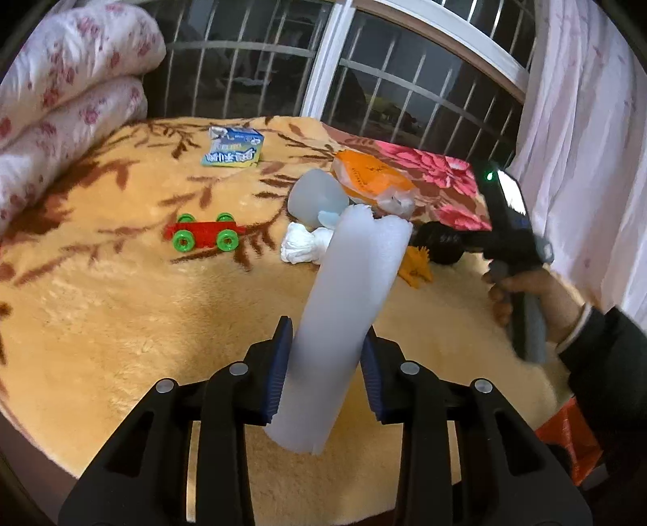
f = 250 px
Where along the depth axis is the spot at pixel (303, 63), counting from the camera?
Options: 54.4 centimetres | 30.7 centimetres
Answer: 54.4 centimetres
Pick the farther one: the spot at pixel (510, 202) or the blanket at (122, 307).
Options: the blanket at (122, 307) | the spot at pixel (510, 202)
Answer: the spot at pixel (510, 202)
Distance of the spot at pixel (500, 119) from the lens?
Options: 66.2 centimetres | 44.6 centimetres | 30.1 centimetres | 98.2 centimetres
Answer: 66.2 centimetres
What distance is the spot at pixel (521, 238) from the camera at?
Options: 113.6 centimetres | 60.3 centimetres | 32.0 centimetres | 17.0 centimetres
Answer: 17.0 centimetres
